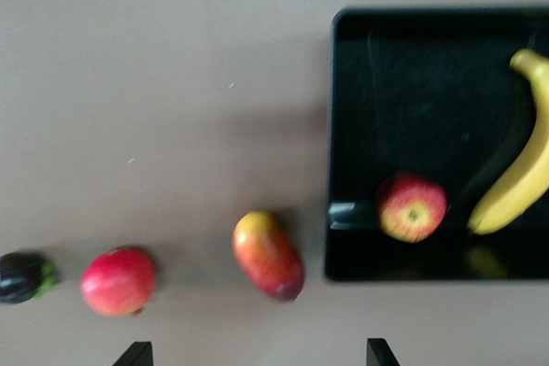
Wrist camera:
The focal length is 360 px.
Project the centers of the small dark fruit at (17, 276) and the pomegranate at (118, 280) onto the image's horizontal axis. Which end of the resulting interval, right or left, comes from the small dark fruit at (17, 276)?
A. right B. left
B
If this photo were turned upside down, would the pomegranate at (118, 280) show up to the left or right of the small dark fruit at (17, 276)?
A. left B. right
A
